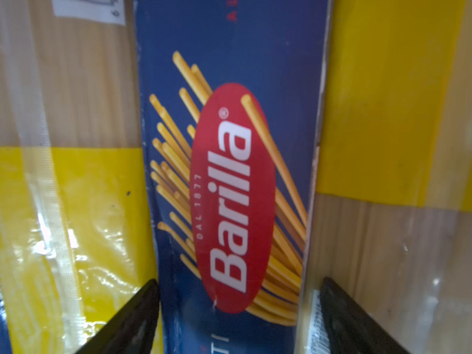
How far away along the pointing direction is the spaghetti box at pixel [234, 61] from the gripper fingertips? 0.013 m more.
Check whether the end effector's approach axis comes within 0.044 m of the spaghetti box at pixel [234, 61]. no
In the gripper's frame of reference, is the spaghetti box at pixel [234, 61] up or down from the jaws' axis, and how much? It's 0.090 m up.
